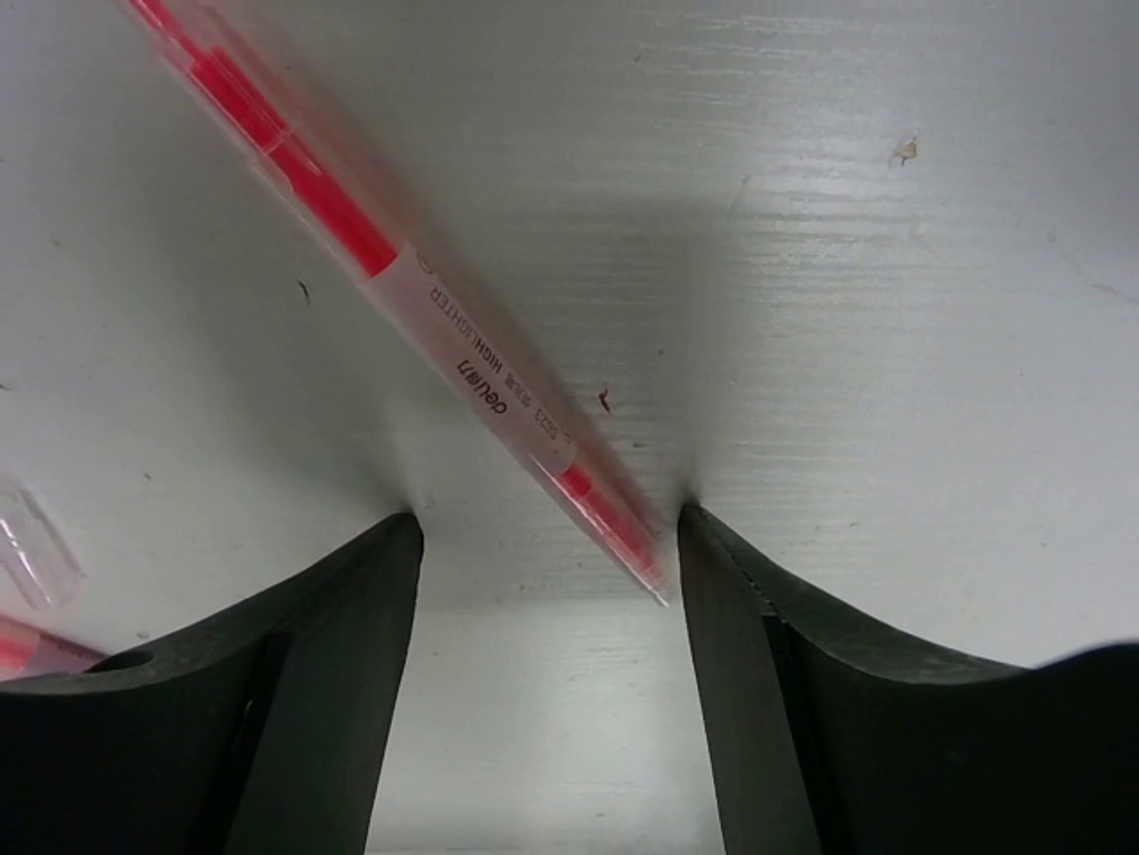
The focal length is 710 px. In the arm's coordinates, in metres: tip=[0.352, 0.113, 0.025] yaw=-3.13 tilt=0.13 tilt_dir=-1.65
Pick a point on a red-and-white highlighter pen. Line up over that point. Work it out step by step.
Red-and-white highlighter pen: at (200, 45)
Going straight down, the gripper lands at: (548, 521)
Offset right in the image ≈ -0.037 m
Offset up in the image ≈ 0.094 m
Image right, in the arm's axes = (cos(yaw), sin(yaw)) = (cos(-3.13), sin(-3.13)) = (-1.000, -0.012)
Image up, in the arm's axes = (-sin(yaw), cos(yaw)) = (0.012, -1.000)
Move = offset right · image right + offset up · image up = -0.037 · (-1.000, -0.012) + 0.094 · (0.012, -1.000) = (0.038, -0.094) m
New position = tip + move = (0.352, 0.113) + (0.038, -0.094) = (0.390, 0.019) m
Distance to move = √(0.038² + (-0.094)²) = 0.101 m
Already lined up (within 0.02 m)? 0.101 ≥ 0.02, so no
